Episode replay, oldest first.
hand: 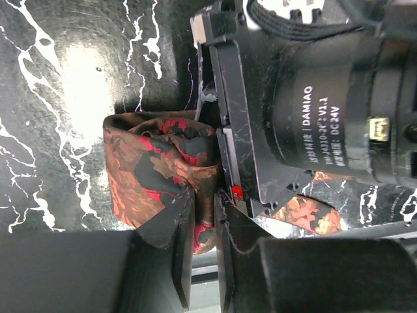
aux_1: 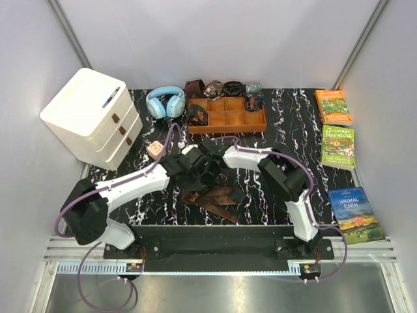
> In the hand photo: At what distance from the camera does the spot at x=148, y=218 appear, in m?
Roughly 0.157 m from the viewpoint.
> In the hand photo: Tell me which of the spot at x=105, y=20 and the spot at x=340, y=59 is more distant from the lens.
It's the spot at x=105, y=20.
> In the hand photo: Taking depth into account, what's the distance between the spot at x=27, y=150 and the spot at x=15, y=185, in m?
Straight line: 0.032 m.
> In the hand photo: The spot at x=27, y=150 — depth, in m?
About 0.185 m from the camera.
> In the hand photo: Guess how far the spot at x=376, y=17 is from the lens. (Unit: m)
Around 0.070 m.
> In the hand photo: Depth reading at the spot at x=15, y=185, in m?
Its depth is about 0.194 m.
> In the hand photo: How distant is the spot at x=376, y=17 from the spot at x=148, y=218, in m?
Roughly 0.144 m.
